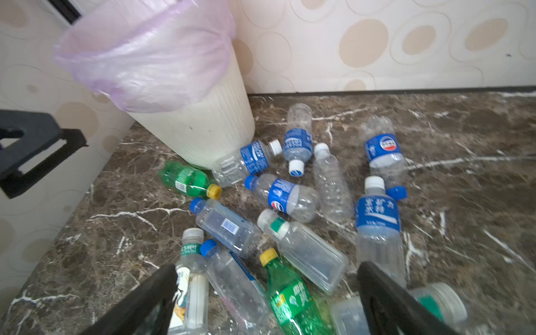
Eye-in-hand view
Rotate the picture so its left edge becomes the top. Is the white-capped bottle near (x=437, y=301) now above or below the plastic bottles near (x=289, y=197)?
Below.
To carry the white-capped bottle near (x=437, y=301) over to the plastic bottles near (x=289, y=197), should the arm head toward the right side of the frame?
No.
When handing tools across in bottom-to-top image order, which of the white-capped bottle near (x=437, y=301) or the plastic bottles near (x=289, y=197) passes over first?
The white-capped bottle.
